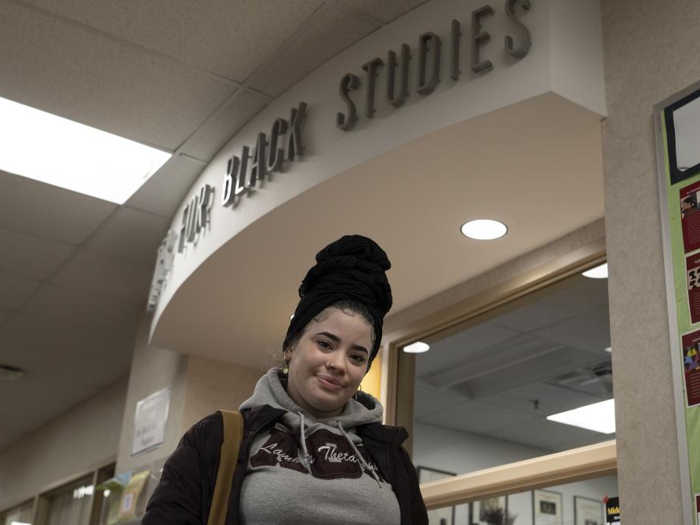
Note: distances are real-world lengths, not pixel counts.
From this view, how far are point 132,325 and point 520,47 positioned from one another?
4.10m

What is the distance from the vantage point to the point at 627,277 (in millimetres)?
2264

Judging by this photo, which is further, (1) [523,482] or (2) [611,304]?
(1) [523,482]

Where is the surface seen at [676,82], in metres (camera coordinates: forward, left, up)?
(2.28, -0.83, 0.46)

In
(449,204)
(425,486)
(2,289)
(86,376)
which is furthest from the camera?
(86,376)

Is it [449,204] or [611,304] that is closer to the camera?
[611,304]

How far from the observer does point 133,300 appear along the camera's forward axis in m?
5.45

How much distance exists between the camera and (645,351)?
7.07 ft

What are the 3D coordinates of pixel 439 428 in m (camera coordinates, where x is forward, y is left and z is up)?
(3.70, -0.37, -0.68)

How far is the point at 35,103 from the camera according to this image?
357cm

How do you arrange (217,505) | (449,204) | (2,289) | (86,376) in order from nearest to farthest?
(217,505) < (449,204) < (2,289) < (86,376)

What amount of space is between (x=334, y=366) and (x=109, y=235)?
10.7 feet

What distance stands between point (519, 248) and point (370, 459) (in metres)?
1.90

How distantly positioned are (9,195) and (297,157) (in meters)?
1.83

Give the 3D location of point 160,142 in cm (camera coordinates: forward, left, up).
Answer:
(381, 81, 51)

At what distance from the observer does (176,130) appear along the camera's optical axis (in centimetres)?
372

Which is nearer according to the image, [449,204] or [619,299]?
[619,299]

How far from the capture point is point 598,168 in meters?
2.74

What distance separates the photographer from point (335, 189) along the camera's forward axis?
2951mm

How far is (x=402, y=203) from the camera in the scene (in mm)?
2999

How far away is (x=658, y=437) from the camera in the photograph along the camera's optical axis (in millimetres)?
2062

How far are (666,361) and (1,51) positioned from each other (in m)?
2.56

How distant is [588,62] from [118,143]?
2.22 m
